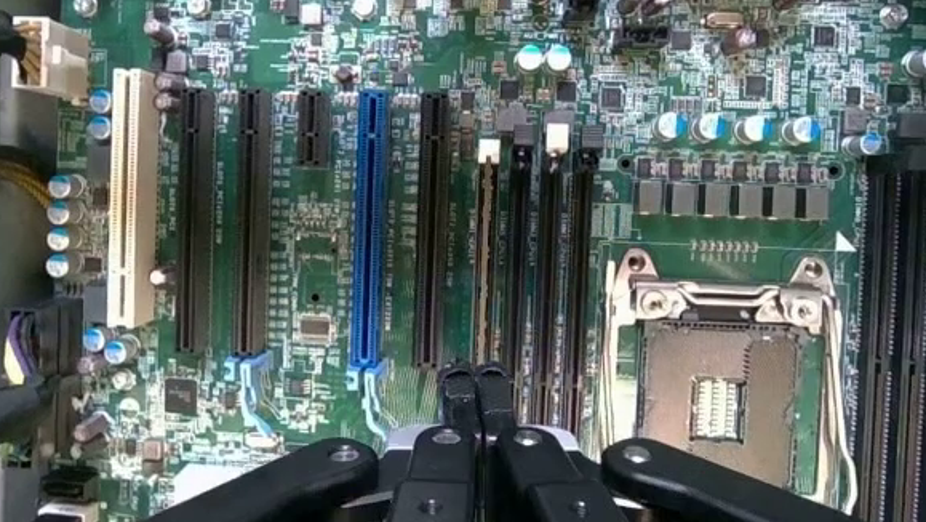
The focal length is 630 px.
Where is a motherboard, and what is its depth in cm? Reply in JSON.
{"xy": [314, 28], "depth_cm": 21.6}
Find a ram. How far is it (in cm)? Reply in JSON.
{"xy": [486, 255], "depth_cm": 20.8}
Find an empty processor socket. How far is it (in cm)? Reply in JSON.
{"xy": [720, 378], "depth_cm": 20.5}
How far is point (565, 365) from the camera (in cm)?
20.8
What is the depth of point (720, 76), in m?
0.205
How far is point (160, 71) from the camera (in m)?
0.219
